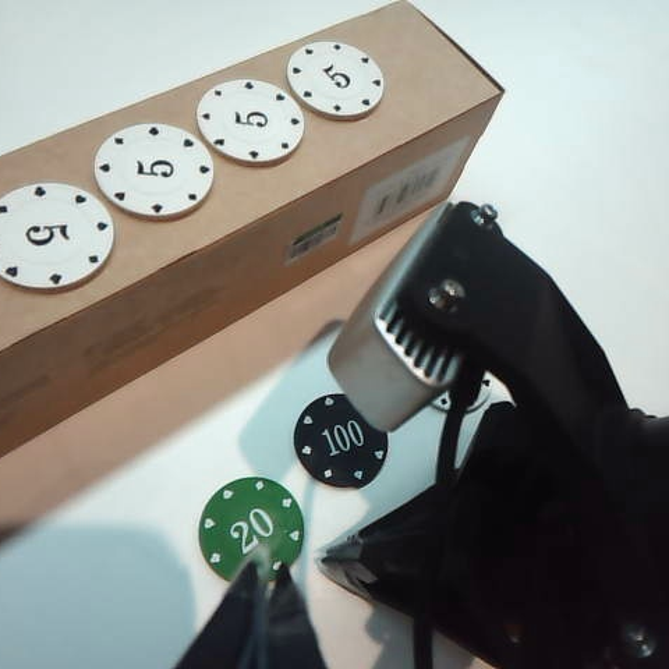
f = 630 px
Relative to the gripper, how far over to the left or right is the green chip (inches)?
Seen from the wrist camera, the green chip is offset from the fingertips by 0.7 inches to the left.
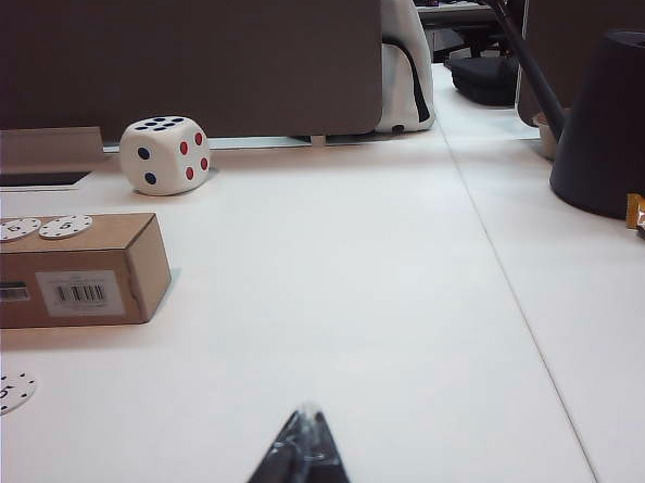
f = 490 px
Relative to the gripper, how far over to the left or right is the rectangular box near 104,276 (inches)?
Seen from the wrist camera, the rectangular box is offset from the fingertips by 7.2 inches to the left.
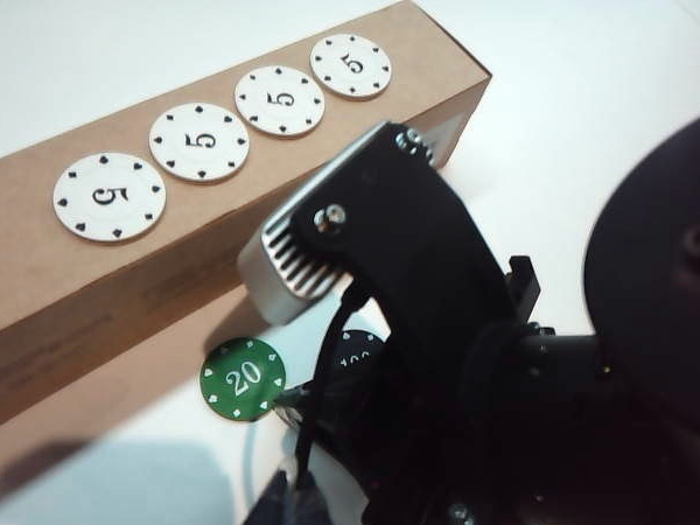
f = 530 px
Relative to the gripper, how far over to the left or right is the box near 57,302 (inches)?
Seen from the wrist camera, the box near 57,302 is offset from the fingertips by 3.4 inches to the left.
